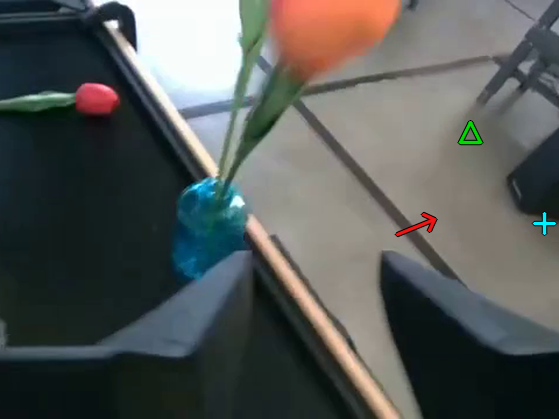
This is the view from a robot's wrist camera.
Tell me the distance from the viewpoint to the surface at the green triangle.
The surface at the green triangle appears at a camera distance of 223.7 centimeters.
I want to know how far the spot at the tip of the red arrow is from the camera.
The spot at the tip of the red arrow appears at a camera distance of 173.0 centimeters.
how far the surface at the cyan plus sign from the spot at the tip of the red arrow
A straight line from the surface at the cyan plus sign to the spot at the tip of the red arrow would be 69.0 centimeters long.
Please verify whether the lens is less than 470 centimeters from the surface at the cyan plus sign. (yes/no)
yes
